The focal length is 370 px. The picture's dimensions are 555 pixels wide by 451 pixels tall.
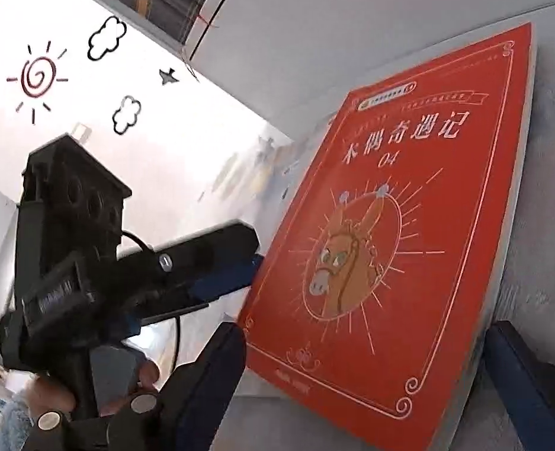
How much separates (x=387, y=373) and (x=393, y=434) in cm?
2.3

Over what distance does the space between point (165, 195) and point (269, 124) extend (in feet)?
3.88

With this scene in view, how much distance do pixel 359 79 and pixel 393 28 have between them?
86 millimetres

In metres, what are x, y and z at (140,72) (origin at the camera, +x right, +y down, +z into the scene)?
(-0.673, -0.696, 1.531)

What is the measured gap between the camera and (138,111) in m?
1.54

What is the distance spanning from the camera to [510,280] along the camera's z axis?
10.8 centimetres

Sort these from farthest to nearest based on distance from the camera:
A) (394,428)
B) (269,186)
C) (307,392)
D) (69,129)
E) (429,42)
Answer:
1. (69,129)
2. (269,186)
3. (429,42)
4. (307,392)
5. (394,428)

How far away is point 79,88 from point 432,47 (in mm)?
1650

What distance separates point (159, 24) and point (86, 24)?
134.6 cm

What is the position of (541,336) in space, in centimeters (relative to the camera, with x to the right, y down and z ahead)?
(8.0, 3.6, 8.8)

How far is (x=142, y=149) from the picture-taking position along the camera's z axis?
156.3 centimetres

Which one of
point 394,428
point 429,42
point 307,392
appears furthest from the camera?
point 429,42

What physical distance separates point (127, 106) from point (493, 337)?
1720 millimetres

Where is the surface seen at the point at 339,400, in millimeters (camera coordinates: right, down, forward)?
(22, 70, 134)

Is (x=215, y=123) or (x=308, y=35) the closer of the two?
(x=308, y=35)

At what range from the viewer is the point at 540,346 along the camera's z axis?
8.7 centimetres

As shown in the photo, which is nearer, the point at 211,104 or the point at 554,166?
the point at 554,166

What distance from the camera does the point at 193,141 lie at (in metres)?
1.65

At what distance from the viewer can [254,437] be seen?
0.18m

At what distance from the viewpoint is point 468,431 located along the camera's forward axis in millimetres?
94

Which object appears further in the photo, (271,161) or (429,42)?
(271,161)

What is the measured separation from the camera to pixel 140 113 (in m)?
1.55

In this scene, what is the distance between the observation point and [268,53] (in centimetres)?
39.0
